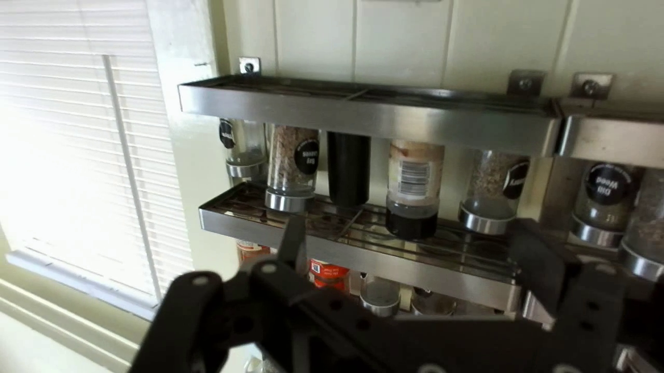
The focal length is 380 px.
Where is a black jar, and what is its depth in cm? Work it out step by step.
Location: (348, 168)
Opposite edges: (328, 170), (370, 170)
Size in the image = 370 − 328 = 42 px
Actual size ≈ 3.8 cm
Depth = focal length × actual size / size in the image = 380 × 3.8 / 42 = 34.4 cm
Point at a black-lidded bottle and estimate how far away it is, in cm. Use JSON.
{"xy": [413, 178], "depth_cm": 29.3}
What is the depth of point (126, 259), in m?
0.798
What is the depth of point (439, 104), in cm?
29.6
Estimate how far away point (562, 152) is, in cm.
23.7
